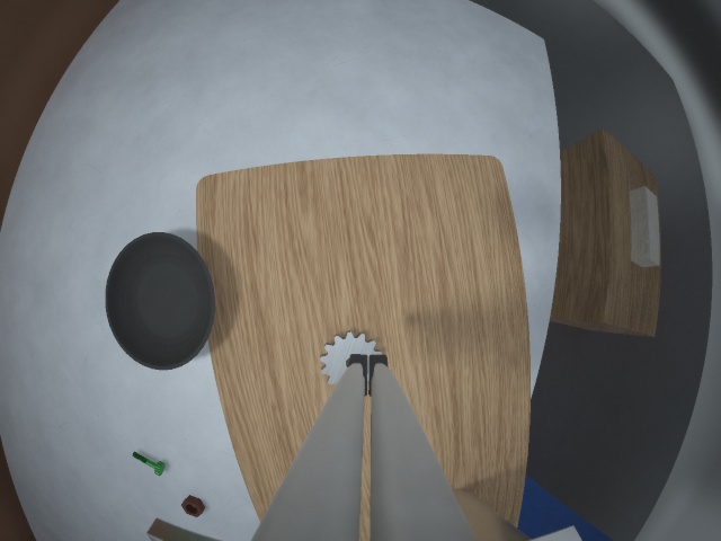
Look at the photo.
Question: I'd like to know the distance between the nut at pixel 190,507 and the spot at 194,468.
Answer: Straight line: 5.2 cm.

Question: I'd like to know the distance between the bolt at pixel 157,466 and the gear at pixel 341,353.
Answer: Straight line: 20.2 cm.

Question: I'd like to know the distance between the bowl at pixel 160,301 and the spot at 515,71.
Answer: Straight line: 44.5 cm.

